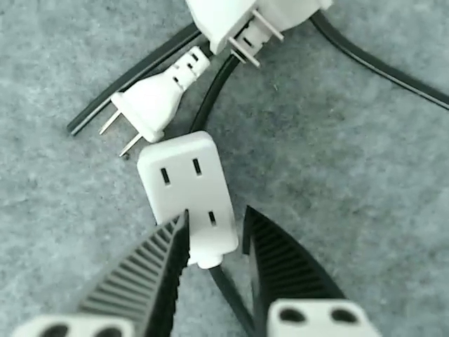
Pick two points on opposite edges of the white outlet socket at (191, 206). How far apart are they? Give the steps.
Real size ≈ 5.2 cm
Edge pixels: (171, 139), (210, 267)
Size in the image = √((210 - 171)² + (267 - 139)²) = 134 px
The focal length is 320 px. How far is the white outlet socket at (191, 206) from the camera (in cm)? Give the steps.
Depth = focal length · real size / size in the image = 320 · 5.2 / 134 = 12.4 cm
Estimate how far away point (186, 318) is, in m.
0.147
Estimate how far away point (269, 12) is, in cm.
12.5
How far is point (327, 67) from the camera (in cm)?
13.0
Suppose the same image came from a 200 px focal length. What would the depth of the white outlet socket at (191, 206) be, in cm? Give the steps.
Depth = focal length · real size / size in the image = 200 · 5.2 / 134 = 7.8 cm
